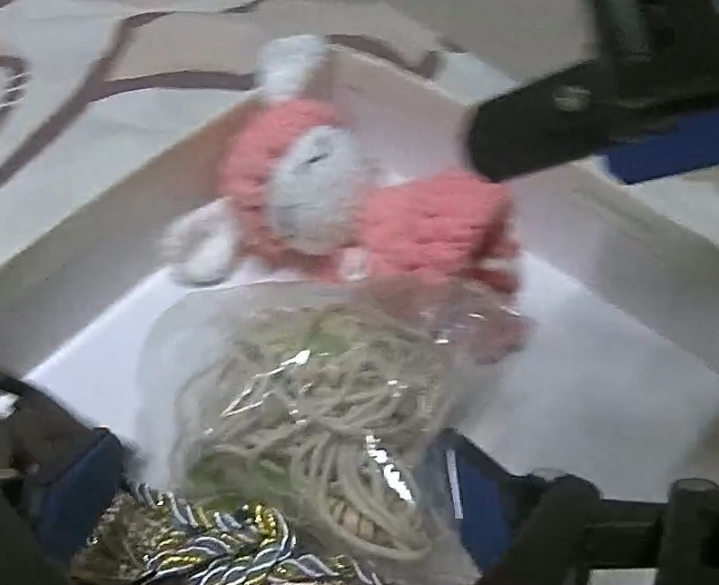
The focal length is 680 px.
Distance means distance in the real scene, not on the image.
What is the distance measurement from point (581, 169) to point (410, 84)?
76 millimetres

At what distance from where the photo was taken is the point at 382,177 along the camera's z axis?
0.764 ft

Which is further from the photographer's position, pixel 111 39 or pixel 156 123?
pixel 111 39

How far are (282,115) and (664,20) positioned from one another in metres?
0.167

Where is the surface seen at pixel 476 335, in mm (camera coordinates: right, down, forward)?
(38, 14, 219)

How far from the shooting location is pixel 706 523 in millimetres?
85

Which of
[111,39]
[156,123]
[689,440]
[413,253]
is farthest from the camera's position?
[111,39]

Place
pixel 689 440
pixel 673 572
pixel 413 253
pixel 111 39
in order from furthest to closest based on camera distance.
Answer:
pixel 111 39 > pixel 689 440 > pixel 413 253 > pixel 673 572

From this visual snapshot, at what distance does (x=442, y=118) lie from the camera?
0.865 ft

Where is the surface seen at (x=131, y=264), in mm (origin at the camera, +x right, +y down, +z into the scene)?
(-82, -10, 234)

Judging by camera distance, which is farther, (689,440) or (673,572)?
(689,440)

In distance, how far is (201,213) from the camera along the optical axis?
245 mm

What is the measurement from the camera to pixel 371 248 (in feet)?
0.714

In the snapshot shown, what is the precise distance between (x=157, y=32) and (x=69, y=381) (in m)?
0.204

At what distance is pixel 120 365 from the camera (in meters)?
0.220

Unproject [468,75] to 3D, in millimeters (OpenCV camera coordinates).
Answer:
(54, -102, 310)

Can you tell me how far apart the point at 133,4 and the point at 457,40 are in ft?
0.655

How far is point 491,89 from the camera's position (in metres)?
0.308

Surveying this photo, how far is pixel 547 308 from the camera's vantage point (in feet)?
0.846

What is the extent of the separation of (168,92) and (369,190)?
5.48 inches

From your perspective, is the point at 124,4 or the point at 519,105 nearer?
the point at 519,105

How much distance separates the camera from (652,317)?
0.254 metres

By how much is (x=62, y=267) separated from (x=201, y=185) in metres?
0.063
